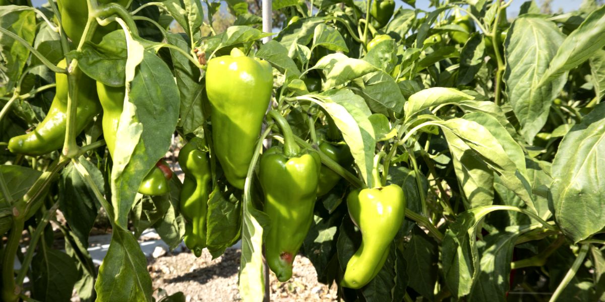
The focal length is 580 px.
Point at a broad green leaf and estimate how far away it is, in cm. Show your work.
Pixel: (142, 129)
Opposite edges: (120, 223), (161, 59)
Apparent span = √((161 - 120)² + (223 - 59)²) = 169 px
Physical span ≈ 13.4 cm
Depth = focal length · physical span / apparent span = 580 · 13.4 / 169 = 46.0 cm
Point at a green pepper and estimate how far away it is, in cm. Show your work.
Pixel: (288, 199)
Opposite edges: (284, 119), (284, 281)
Apparent span = 281 - 119 = 162 px
Physical span ≈ 15.9 cm
Depth = focal length · physical span / apparent span = 580 · 15.9 / 162 = 56.9 cm
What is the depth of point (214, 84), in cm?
51.6
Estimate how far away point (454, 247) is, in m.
0.670
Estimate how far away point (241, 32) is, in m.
0.549
